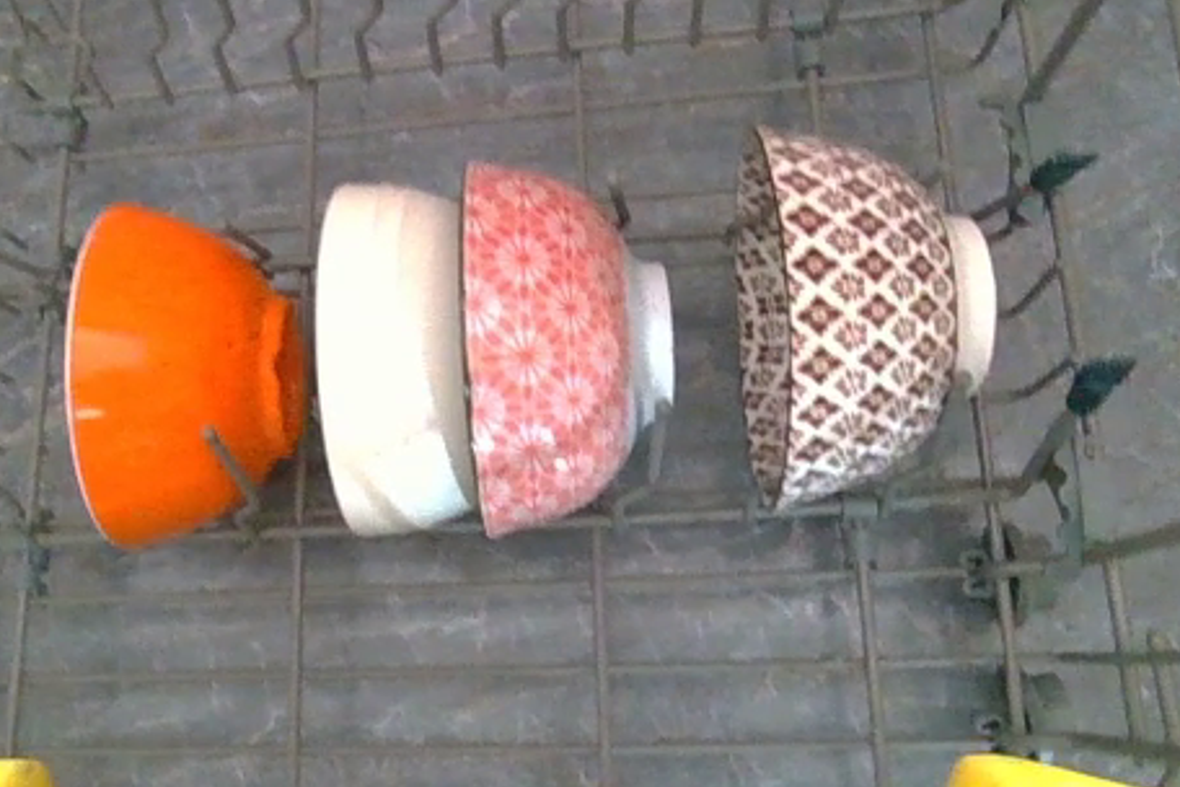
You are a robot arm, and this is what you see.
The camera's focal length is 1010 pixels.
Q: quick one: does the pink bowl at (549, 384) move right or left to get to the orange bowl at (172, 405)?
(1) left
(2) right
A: 1
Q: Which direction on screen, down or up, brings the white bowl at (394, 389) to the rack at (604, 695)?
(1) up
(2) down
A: 2
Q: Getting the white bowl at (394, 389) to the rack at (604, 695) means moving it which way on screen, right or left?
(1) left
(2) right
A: 2
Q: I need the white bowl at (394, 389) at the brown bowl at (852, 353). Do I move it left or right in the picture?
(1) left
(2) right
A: 2
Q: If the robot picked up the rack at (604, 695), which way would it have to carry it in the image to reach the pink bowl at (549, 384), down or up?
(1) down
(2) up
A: 2
